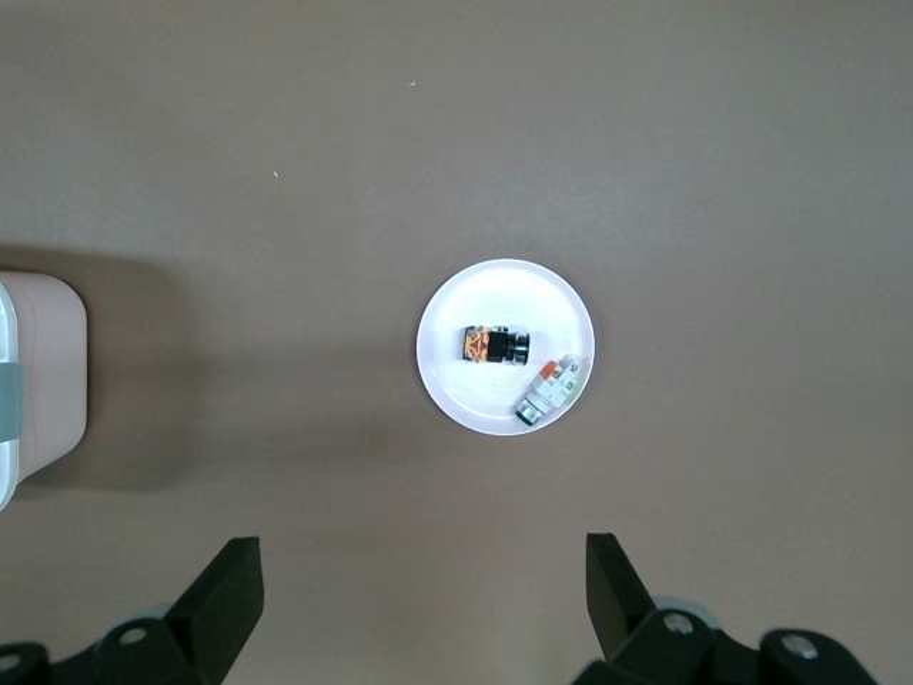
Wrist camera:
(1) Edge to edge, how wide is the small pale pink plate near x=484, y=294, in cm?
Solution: roughly 18.6cm
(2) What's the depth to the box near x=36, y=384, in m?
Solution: roughly 0.492m
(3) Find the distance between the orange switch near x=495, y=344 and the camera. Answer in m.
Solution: roughly 0.562m
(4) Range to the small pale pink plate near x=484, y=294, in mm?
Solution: roughly 579mm
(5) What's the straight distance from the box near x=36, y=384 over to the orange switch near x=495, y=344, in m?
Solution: roughly 0.425m
